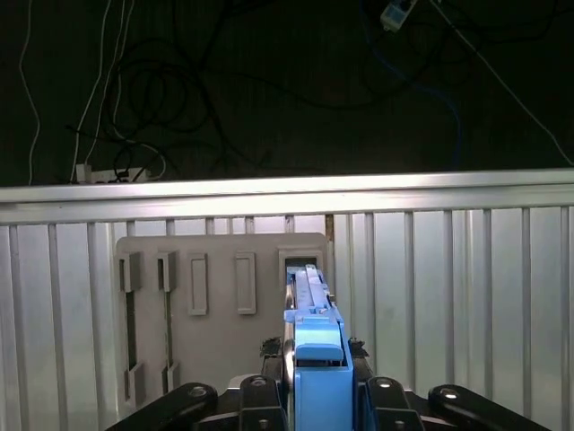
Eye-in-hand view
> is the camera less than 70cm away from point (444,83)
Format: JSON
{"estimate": false}
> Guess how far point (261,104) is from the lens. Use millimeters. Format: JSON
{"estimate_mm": 1172}
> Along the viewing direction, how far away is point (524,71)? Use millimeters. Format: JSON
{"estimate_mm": 1183}
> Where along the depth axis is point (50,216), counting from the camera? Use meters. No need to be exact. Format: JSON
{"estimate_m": 0.35}
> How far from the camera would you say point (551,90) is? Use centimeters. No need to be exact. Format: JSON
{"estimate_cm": 119}
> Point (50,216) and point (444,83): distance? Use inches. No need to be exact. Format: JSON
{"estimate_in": 48}
